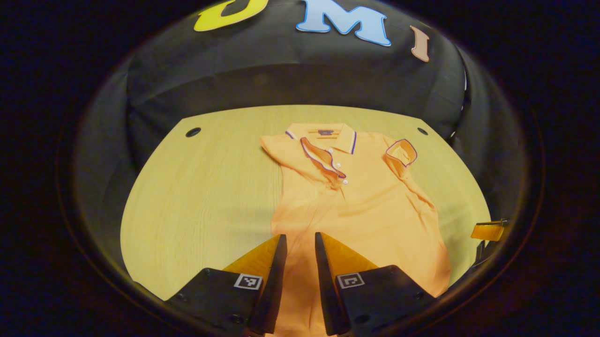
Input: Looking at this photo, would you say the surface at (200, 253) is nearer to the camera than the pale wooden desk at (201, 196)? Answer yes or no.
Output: yes
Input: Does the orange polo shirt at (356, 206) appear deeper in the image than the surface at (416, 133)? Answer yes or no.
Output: no
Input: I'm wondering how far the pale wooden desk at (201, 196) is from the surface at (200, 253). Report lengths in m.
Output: 0.119 m
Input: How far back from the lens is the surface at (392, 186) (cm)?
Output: 25.5 cm
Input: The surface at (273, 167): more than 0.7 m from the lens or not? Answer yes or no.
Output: no
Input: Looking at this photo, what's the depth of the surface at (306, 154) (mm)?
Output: 305 mm
